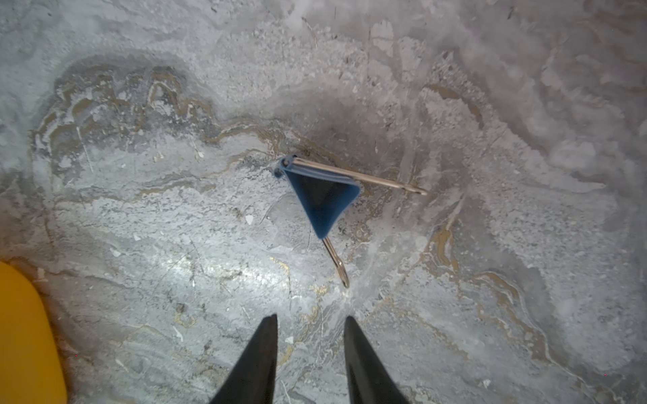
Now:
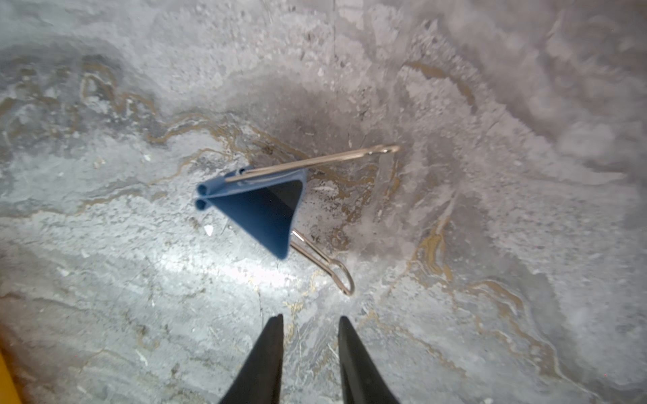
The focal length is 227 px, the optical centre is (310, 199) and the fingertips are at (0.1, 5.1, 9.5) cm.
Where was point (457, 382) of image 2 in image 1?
[460, 363]
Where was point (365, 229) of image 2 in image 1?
[385, 223]
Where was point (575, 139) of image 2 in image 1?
[564, 154]
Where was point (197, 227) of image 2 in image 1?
[240, 216]
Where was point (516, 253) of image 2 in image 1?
[513, 248]
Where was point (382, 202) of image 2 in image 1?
[401, 201]
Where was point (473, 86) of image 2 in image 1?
[481, 106]
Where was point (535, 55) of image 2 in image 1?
[532, 84]
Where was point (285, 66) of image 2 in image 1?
[325, 83]
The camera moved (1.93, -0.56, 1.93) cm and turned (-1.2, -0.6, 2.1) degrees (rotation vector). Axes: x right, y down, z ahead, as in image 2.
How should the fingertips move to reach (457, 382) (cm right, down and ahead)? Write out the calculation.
In image 1: (460, 363)
Lens distortion: small
Corrected for the turn = (460, 363) rotated by (1.2, 0.6, -2.1) degrees = (467, 351)
Disparity in y = 351 - 382 = -31 px
Pixels from centre = 351 - 199 = 152 px
Depth = (focal length * move down - pixels from centre * move ahead) / disparity = (227 * (-0.56) - 152 * 1.93) / (-31) = (-127.12 - 293.36) / (-31) = -420.48 / (-31) = 13.6 cm
Right of the camera ≈ 8.9 cm
Down from the camera ≈ 10.3 cm
From the fingertips = (right, down, depth) - fingertips = (8.9, 10.3, 13.6) - (0.1, 5.1, 9.5) = (8.8, 5.2, 4.1) cm
Would closing now pinch that exact spot? no
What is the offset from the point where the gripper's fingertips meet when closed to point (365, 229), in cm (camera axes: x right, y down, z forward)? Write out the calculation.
In image 1: (385, 223)
Lens distortion: small
Corrected for the turn = (385, 223) rotated by (1.2, 0.6, -2.1) degrees = (388, 215)
Disparity in x = 388 - 365 = 23 px
Pixels from centre = 388 - 310 = 78 px
Depth = (focal length * move right - pixels from centre * move ahead) / disparity = (227 * 1.93 - 78 * 1.93) / 23 = (438.11 - 150.54) / 23 = 287.57 / 23 = 12.5 cm
Right of the camera ≈ 3.0 cm
Down from the camera ≈ 1.5 cm
From the fingertips = (right, down, depth) - fingertips = (3.0, 1.5, 12.5) - (0.1, 5.1, 9.5) = (2.9, -3.6, 3.0) cm
Would closing now pinch that exact spot? no
